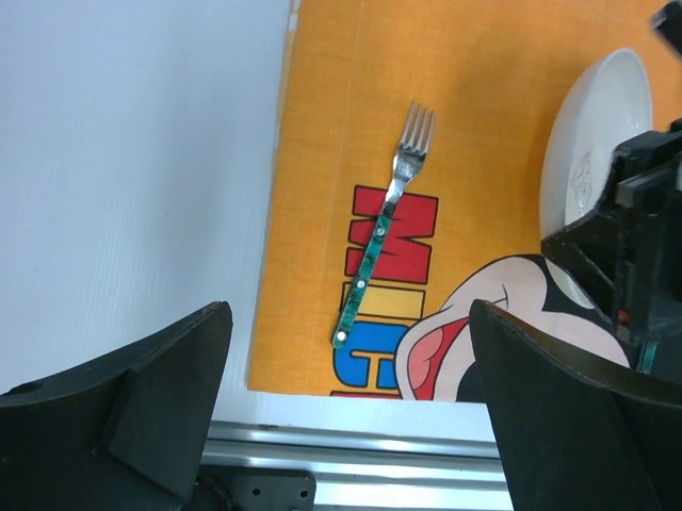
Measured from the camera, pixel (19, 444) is 5.6 cm away.
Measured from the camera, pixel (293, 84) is 32.2 cm away.
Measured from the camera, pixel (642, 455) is 6.1 cm away.
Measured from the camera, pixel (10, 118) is 28.5 cm away.
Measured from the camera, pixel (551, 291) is 39.2 cm away.
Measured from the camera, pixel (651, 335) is 19.6 cm away.
